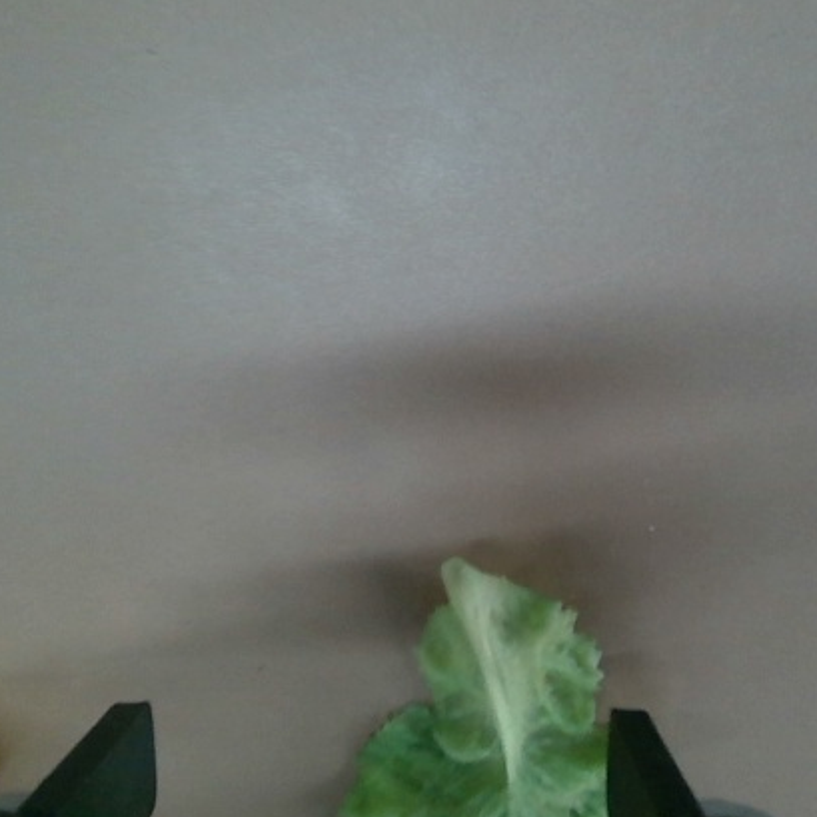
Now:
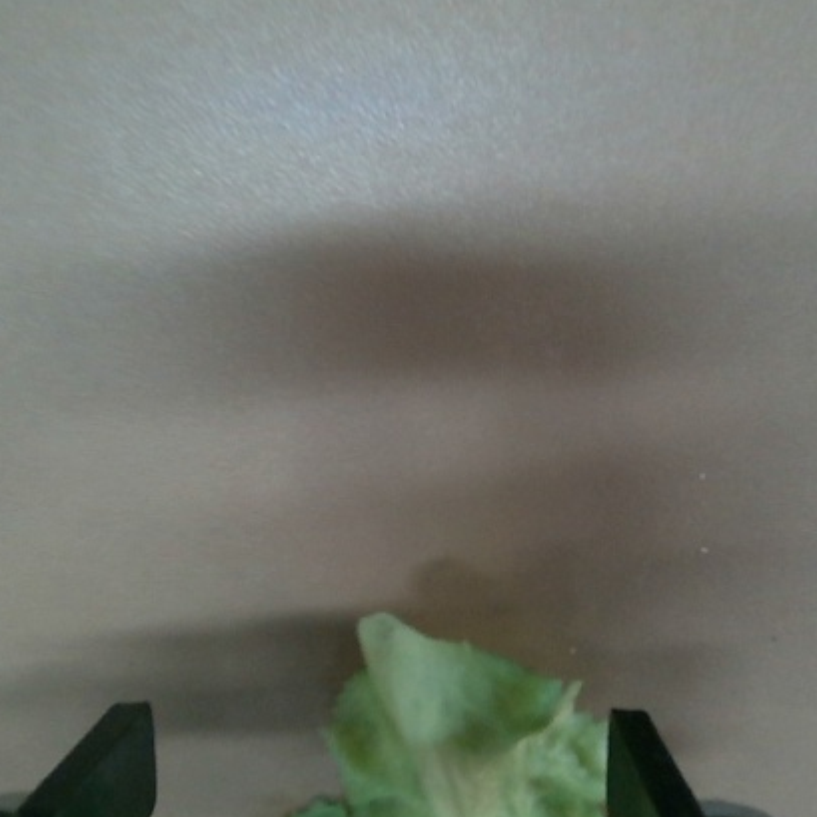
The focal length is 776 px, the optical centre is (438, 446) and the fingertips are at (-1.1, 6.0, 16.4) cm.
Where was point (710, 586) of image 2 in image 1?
[657, 551]
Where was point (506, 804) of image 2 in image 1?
[531, 687]
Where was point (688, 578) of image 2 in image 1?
[642, 545]
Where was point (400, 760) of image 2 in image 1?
[465, 662]
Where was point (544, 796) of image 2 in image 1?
[556, 688]
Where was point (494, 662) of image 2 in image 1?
[521, 590]
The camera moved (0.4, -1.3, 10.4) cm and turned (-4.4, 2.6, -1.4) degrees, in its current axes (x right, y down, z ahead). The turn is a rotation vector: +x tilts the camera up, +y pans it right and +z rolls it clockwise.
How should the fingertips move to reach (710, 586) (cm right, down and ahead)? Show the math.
Same point in image 1: (657, 551)
Lens distortion: small
Without the rotation = (657, 551) rotated by (4.4, -2.6, 1.4) degrees = (616, 495)
Shift in x = 616 − 710 = -94 px
Pixels from centre = 616 − 438 = 178 px
Depth = (focal length × move right − pixels from centre × move ahead) / shift = (776 × 0.4 − 178 × 10.4) / (-94) = (310.4 − 1851.2) / (-94) = -1540.8 / (-94) = 16.4 cm
Right of the camera = (x − centre x) × depth / focal length = (710 − 438) × 16.4 / 776 = 5.7 cm
Down from the camera = (y − centre y) × depth / focal length = (586 − 446) × 16.4 / 776 = 3.0 cm
Offset = (right, down, depth) − fingertips = (5.7, 3.0, 16.4) − (-1.1, 6.0, 16.4) = (6.8, -3.0, 0.0) cm
Between the fingers? no
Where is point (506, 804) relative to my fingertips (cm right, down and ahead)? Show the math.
Same point in image 1: (531, 687)
Lens distortion: small
Without the rotation = (531, 687) rotated by (4.4, -2.6, 1.4) degrees = (489, 624)
Shift in y = 624 − 804 = -180 px
Pixels from centre = 624 − 446 = 178 px
Depth = (focal length × move down − pixels from centre × move ahead) / shift = (776 × (-1.3) − 178 × 10.4) / (-180) = (-1008.8 − 1851.2) / (-180) = -2860 / (-180) = 15.9 cm
Right of the camera = (x − centre x) × depth / focal length = (506 − 438) × 15.9 / 776 = 1.4 cm
Down from the camera = (y − centre y) × depth / focal length = (804 − 446) × 15.9 / 776 = 7.3 cm
Offset = (right, down, depth) − fingertips = (1.4, 7.3, 15.9) − (-1.1, 6.0, 16.4) = (2.5, 1.3, -0.5) cm
Between the fingers? maybe
